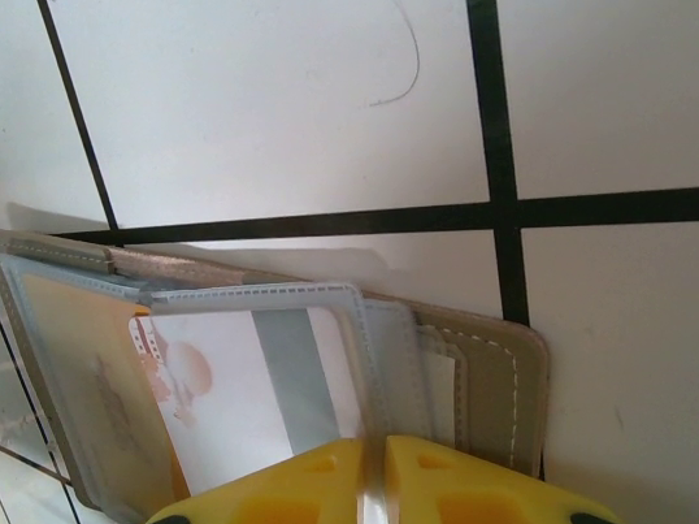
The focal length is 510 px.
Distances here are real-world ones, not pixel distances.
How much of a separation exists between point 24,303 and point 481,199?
0.443 feet

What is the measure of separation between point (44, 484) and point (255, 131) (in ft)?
0.717

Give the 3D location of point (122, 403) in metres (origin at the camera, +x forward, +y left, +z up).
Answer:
(0.133, 0.059, -0.037)

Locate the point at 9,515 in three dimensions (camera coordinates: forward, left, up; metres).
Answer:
(0.281, 0.185, -0.138)

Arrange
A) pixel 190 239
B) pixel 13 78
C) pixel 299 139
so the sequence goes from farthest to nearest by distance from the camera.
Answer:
pixel 13 78
pixel 190 239
pixel 299 139

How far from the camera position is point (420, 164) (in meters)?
0.075

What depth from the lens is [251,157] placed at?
0.095m

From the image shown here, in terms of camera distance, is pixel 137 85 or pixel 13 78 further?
pixel 13 78

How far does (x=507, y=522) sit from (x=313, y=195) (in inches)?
2.30

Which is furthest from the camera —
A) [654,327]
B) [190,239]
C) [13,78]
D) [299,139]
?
[13,78]

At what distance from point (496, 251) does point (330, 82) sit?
0.119 ft

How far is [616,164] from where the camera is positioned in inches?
2.38

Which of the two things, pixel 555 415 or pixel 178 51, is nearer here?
pixel 555 415

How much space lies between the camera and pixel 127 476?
150 mm

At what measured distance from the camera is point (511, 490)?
0.222ft

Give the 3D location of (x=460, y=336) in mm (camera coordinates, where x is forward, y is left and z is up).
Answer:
(79, -17, -11)

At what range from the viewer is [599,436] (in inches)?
2.82

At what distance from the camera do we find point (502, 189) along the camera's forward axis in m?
0.069

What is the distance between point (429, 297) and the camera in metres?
0.082

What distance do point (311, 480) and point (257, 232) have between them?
4.7 centimetres

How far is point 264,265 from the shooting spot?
10.2 cm

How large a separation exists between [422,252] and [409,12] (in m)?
0.034
